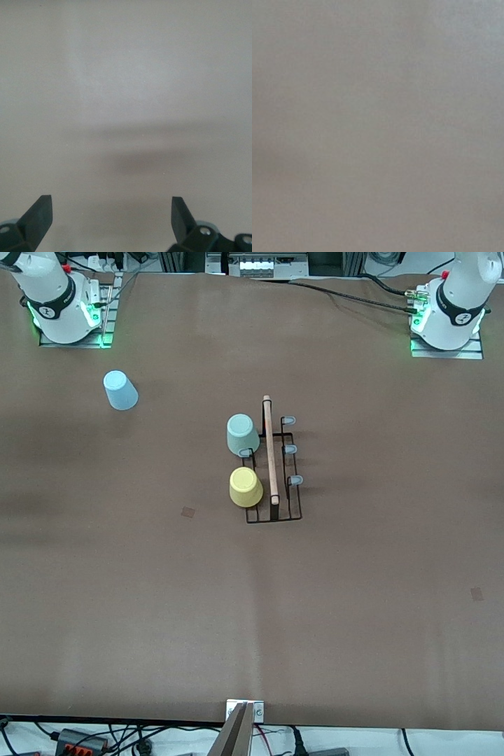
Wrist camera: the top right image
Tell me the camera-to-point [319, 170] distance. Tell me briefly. The distance between the lens and point [319, 170] is 0.563 meters.
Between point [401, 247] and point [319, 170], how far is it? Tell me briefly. The real-world distance between point [319, 170] and point [401, 247] is approximately 0.149 meters.
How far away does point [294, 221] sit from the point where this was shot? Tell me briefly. The z-distance from the camera to point [294, 221] is 0.575 meters.
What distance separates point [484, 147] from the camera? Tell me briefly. Along the camera's viewing axis, point [484, 147] is 0.571 meters out.
